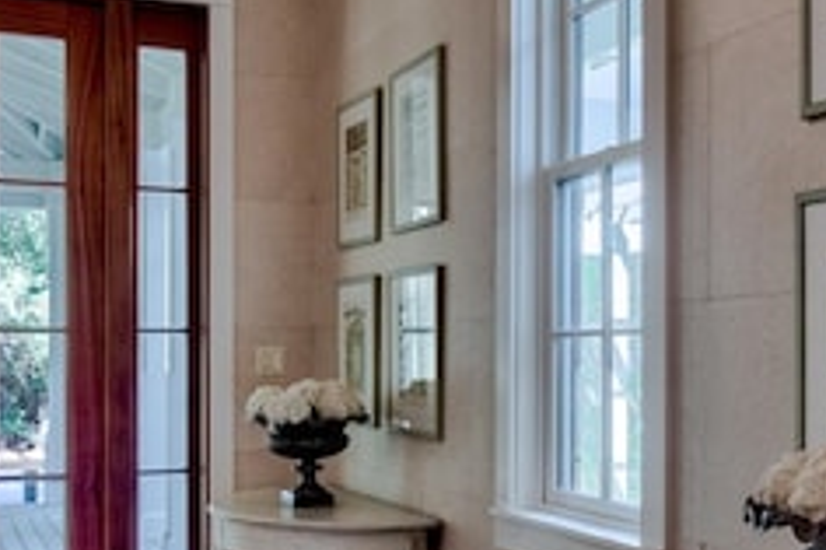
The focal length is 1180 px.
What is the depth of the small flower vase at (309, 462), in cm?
382.8
